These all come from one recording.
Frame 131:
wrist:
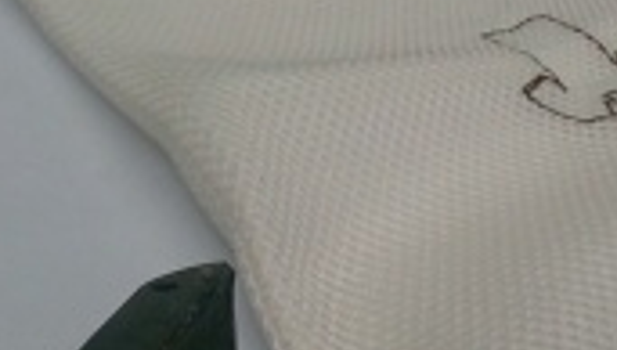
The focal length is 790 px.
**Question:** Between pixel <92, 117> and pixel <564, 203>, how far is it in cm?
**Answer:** 15

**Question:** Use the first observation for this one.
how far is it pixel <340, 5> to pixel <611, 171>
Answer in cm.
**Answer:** 12

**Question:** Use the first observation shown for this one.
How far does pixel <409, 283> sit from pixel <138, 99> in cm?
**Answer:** 11

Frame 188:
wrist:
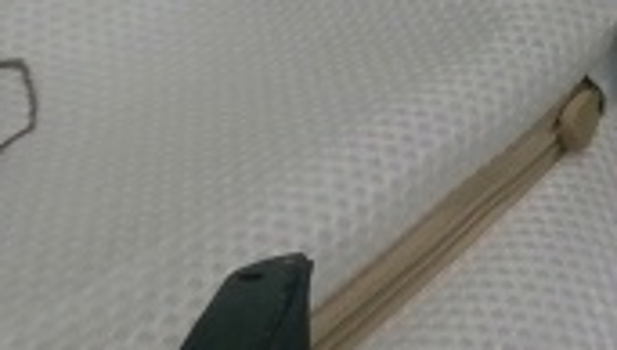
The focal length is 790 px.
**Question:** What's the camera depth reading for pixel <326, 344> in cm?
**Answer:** 15

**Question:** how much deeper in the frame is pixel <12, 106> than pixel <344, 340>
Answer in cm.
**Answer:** 5

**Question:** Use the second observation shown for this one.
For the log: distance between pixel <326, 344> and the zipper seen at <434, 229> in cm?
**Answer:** 4

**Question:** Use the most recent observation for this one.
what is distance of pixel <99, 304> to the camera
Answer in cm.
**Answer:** 14

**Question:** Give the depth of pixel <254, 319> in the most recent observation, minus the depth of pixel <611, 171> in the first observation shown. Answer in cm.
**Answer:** -15

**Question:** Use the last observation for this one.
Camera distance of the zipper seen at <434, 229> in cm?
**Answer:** 17

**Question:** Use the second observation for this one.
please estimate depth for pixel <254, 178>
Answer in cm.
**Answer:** 19

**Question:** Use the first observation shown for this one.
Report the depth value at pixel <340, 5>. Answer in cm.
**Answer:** 31

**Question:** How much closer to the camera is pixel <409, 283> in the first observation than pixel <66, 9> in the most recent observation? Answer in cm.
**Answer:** 4

